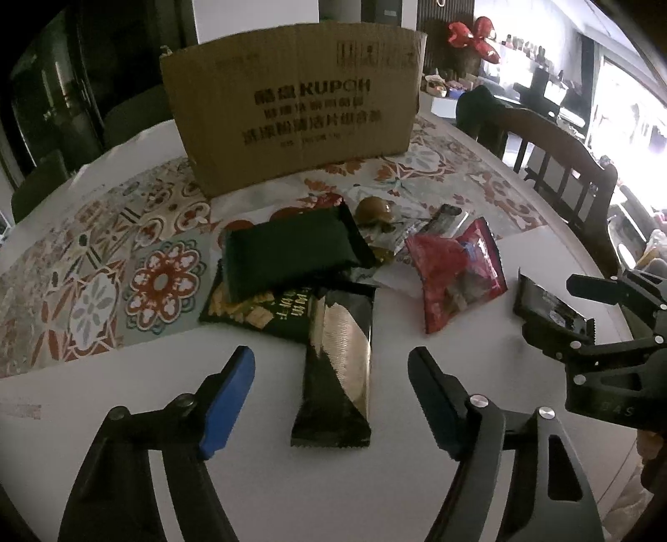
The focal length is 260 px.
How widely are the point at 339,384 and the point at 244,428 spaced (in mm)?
59

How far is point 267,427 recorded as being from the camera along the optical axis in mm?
117

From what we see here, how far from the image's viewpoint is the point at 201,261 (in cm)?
18.1

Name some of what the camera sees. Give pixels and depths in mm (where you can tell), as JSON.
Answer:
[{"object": "red packet", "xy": [456, 271], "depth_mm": 138}, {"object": "dark green packet", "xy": [291, 249], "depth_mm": 154}, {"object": "open cardboard box", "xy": [291, 104], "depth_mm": 175}, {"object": "round brown sweet", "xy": [375, 208], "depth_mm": 188}, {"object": "cracker packet", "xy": [254, 311], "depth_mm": 144}, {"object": "patterned mat", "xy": [104, 259]}]

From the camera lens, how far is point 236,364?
0.09 metres

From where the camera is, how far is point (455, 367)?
0.435ft

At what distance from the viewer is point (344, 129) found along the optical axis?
0.704ft

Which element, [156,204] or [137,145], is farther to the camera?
[137,145]

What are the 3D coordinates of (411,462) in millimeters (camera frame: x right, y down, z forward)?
(42, 93, 105)

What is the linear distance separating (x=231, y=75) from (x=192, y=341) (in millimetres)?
194

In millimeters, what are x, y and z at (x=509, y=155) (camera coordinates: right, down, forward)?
(1830, -1307, 1904)

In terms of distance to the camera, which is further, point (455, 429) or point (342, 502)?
point (342, 502)

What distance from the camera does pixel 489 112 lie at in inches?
12.78

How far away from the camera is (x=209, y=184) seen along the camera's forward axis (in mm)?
208

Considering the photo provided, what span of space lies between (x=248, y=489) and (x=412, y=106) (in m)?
0.34

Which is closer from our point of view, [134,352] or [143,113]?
[134,352]

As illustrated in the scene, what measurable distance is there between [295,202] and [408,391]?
17.3cm

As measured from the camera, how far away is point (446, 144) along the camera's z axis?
11.37 inches
